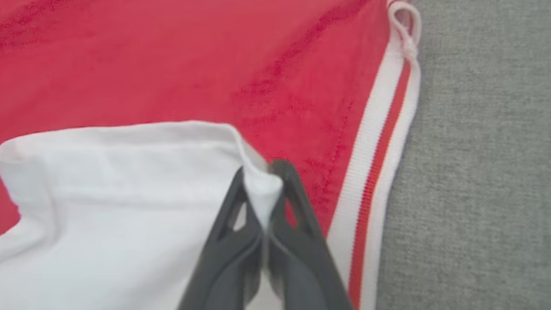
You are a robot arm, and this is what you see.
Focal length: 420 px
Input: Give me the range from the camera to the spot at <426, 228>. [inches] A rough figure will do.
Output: 5in.
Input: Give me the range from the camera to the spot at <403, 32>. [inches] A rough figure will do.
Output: 6in.
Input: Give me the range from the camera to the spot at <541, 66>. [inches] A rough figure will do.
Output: 5in.
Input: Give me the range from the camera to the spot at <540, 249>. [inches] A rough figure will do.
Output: 4in.
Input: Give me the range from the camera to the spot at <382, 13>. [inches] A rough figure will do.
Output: 6in.
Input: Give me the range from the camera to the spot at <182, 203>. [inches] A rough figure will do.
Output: 5in.
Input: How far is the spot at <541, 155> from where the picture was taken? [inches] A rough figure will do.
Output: 5in.
